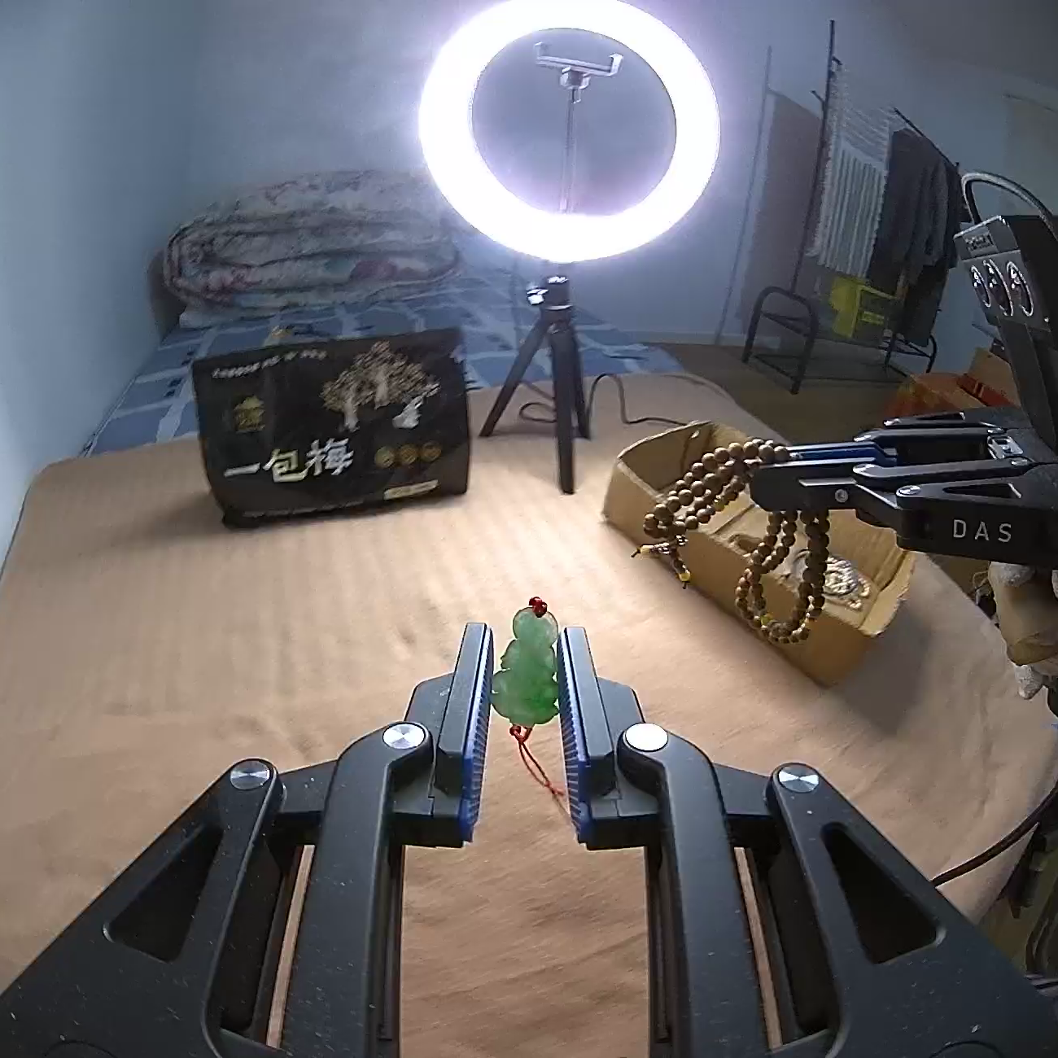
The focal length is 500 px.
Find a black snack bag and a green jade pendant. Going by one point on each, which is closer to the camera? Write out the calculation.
Black snack bag: pixel (304, 427), depth ≈ 38.4 cm
Green jade pendant: pixel (526, 677), depth ≈ 11.2 cm
Depths: 11.2 < 38.4
Closer to the camera: green jade pendant
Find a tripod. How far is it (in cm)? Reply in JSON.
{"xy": [553, 303], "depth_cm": 43.5}
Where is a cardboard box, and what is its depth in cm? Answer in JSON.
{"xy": [706, 553], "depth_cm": 35.3}
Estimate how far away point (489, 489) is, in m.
0.473
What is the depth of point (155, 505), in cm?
39.7
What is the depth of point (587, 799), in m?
0.070
